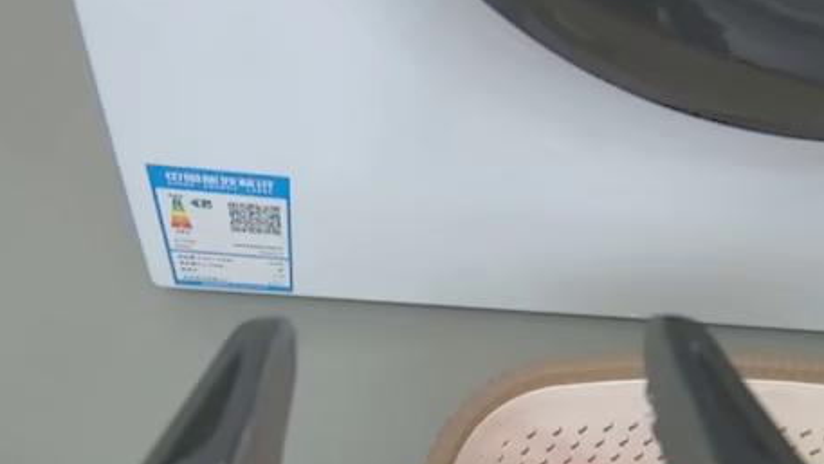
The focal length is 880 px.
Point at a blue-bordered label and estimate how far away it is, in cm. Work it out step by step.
Location: (226, 208)
Endpoints: (160, 225), (292, 234)
Span in pixels = √((292 - 160)² + (234 - 225)²) = 132 px
Real span ≈ 7.0 cm
Distance = focal length × real span / span in pixels = 880 × 7.0 / 132 = 46.7 cm
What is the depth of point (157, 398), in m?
0.50
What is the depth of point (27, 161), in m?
0.58
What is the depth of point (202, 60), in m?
0.37
